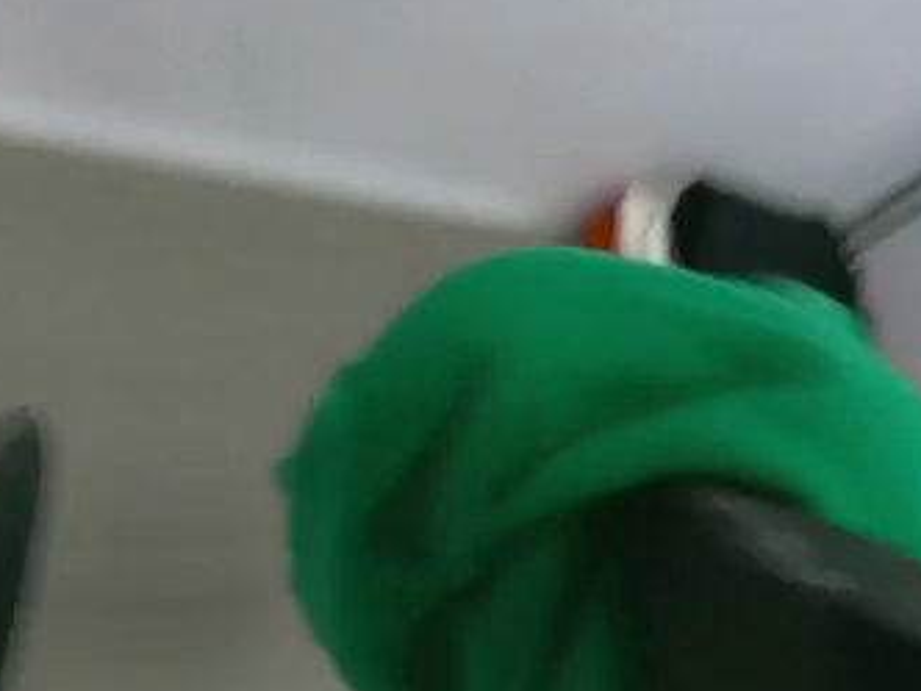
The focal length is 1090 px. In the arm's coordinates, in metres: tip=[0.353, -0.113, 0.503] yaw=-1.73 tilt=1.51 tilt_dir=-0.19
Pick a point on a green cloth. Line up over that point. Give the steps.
Green cloth: pixel (553, 381)
Going straight down, the gripper lands at: (336, 430)
Offset right in the picture ≈ 0.013 m
Offset up in the picture ≈ -0.006 m (measured parallel to the ground, though from here the point appears above the landing spot)
Picture right, in the arm's axes = (cos(yaw), sin(yaw)) = (cos(-1.73), sin(-1.73)) = (-0.159, -0.987)
Picture up, in the arm's axes = (-sin(yaw), cos(yaw)) = (0.987, -0.159)
Move = offset right × picture right + offset up × picture up = 0.013 × (-0.159, -0.987) + (-0.006) × (0.987, -0.159) = (-0.008, -0.012) m
Goal = tip + move = (0.353, -0.113) + (-0.008, -0.012) = (0.345, -0.125) m
Distance to move = √((-0.008)² + (-0.012)²) = 0.014 m
Already lined up (within 0.02 m)? 0.014 < 0.02, so yes
